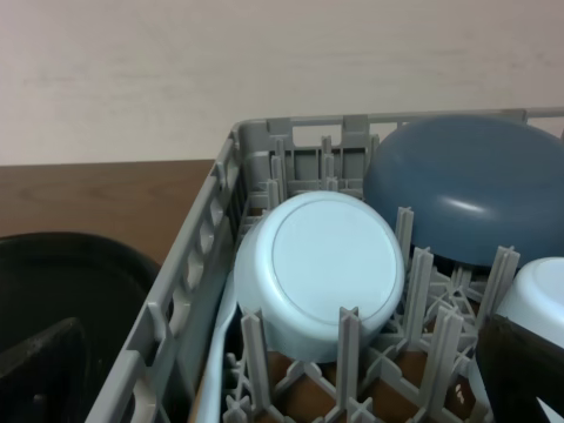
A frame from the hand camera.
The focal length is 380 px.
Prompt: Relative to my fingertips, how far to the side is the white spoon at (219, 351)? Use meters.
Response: 0.045 m to the left.

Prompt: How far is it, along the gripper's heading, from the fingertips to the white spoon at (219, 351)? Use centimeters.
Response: 12.8 cm in the pointing direction.

